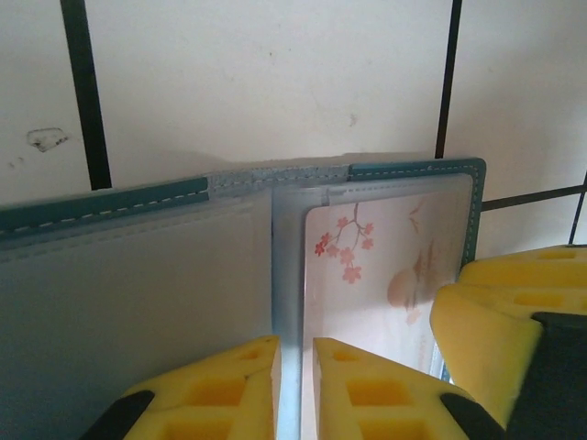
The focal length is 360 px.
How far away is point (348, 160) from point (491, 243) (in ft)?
0.270

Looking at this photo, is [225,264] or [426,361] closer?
[225,264]

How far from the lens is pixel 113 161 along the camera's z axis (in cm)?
7.6

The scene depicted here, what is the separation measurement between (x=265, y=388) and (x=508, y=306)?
0.061 meters

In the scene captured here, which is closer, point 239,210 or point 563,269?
point 239,210

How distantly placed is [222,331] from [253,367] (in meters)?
0.015

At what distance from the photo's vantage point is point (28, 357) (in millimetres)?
66

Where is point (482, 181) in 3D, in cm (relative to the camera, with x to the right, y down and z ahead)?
(6.8, -1.5, 12.8)

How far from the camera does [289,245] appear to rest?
9.1 cm

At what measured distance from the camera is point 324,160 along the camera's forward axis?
10.0cm

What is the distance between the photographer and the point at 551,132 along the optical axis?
0.145 meters

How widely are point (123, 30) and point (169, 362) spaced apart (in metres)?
0.069

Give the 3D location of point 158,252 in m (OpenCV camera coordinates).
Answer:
(-0.027, 0.006, 0.074)

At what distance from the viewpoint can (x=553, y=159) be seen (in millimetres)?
151

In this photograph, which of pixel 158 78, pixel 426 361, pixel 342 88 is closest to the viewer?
pixel 158 78

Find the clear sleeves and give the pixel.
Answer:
[138,275]

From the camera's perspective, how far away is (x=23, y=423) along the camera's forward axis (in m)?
0.068

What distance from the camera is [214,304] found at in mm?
82
